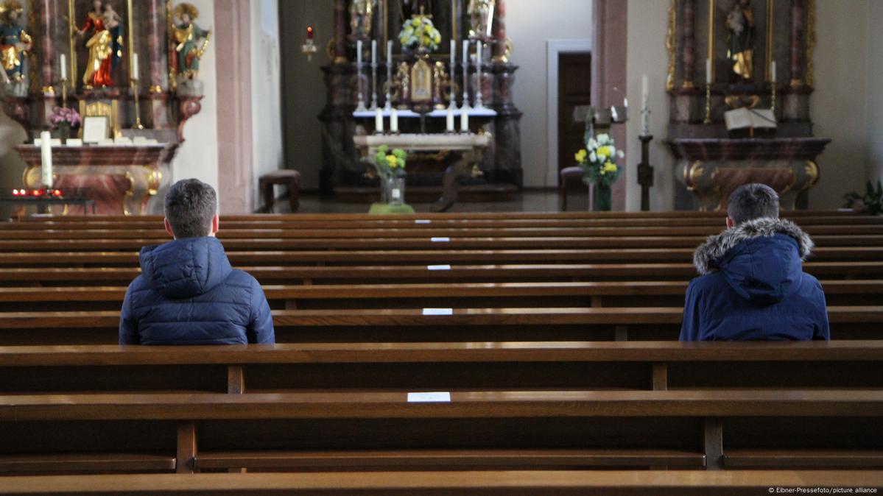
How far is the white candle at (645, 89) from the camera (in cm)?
1000.0
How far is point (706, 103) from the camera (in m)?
10.33
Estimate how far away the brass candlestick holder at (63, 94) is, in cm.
1038.3
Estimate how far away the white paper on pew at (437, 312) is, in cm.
322.0
